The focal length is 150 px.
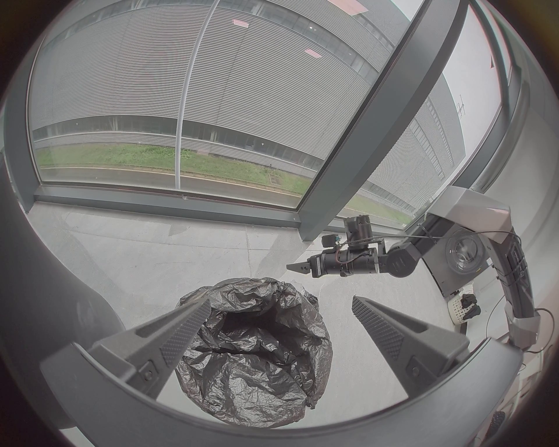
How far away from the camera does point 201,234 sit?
0.522 metres

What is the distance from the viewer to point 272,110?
40.6 centimetres

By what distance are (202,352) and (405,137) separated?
100.1cm

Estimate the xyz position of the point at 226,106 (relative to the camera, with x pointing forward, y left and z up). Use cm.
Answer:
(36.4, 15.9, 35.3)

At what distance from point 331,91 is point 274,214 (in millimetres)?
534

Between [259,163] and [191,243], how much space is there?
381 millimetres

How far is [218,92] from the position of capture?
1.069 feet

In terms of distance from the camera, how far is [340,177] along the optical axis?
0.527 meters

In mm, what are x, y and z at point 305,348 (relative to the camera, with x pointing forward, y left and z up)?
(207, -44, -208)

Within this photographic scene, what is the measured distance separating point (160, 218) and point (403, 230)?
2028 mm

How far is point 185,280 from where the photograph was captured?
15.56 inches

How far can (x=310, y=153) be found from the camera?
55.4 centimetres

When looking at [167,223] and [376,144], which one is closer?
[376,144]

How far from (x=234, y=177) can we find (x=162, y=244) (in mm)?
358

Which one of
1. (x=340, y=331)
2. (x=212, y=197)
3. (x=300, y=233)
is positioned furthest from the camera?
(x=300, y=233)

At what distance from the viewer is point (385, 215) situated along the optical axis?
3.521ft

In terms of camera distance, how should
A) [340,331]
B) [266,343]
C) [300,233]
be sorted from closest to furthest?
[266,343] < [340,331] < [300,233]

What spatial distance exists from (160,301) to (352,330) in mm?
670

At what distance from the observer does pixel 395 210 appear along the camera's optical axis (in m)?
1.057

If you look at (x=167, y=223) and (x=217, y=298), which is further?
(x=167, y=223)

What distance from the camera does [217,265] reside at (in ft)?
1.549

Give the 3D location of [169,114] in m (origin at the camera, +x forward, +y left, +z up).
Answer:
(0.327, 0.330, 0.330)

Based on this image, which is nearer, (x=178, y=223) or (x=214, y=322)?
(x=214, y=322)
